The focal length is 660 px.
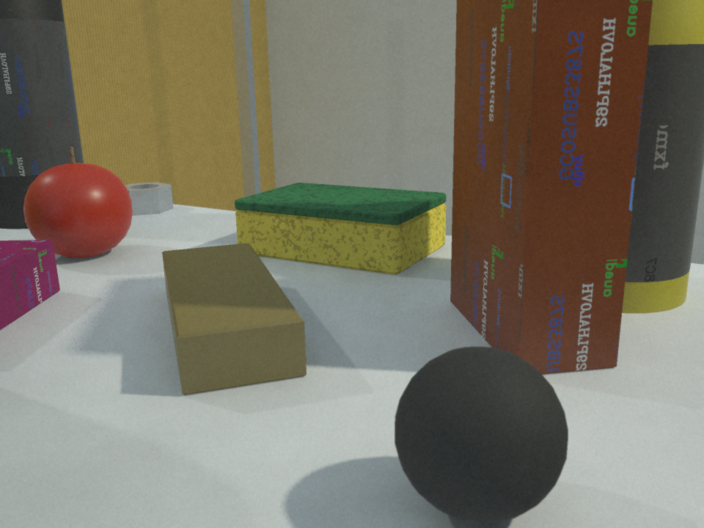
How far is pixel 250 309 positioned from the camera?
0.252 meters

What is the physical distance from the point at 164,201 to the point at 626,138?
1.353ft

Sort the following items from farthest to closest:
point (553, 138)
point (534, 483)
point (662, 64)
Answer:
point (662, 64) > point (553, 138) > point (534, 483)

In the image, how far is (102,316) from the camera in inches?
12.40

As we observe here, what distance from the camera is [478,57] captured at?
262 millimetres

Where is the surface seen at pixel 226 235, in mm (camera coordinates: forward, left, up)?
(469, 89, 21)

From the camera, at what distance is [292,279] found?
36.5 centimetres

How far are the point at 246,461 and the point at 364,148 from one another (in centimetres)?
412.0

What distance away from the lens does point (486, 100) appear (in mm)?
256

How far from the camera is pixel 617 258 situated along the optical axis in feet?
0.774

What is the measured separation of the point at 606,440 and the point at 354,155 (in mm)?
4158

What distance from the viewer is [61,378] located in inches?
9.89

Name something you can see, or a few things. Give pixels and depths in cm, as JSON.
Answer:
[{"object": "sponge", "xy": [343, 225], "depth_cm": 37.4}, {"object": "nut", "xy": [150, 198], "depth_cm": 54.1}]

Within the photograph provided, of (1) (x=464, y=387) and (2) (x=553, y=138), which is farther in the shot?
(2) (x=553, y=138)

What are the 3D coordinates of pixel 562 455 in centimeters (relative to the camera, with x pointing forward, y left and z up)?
(15.4, -4.9, -4.5)

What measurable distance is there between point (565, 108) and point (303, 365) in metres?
0.128

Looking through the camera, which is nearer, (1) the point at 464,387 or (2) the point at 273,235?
(1) the point at 464,387

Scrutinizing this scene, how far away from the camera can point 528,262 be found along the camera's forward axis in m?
0.231
